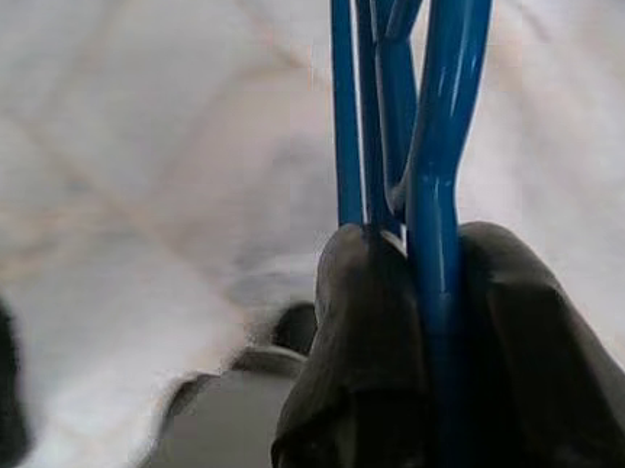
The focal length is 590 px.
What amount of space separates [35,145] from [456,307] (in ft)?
2.150

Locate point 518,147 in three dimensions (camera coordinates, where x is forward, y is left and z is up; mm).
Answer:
(654, -232, 98)

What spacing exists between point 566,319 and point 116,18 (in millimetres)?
667

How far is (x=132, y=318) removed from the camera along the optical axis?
2.106 feet

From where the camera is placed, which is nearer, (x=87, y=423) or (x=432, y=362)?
(x=432, y=362)

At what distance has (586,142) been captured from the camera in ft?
2.150

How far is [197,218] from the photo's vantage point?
0.642 m

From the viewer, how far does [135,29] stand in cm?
64.1

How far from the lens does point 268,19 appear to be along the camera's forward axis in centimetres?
64.2

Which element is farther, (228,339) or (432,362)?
(228,339)

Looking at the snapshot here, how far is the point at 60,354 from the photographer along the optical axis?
642 millimetres

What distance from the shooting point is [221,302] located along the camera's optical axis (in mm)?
643

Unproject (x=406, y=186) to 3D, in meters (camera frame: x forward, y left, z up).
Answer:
(0.080, -0.013, 0.006)

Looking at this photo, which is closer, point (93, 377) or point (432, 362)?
point (432, 362)

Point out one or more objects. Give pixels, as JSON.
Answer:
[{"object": "blue hanger", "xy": [431, 94]}]

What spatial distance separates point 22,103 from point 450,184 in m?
0.664

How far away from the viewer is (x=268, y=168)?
643 millimetres

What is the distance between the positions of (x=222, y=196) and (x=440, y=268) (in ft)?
1.901
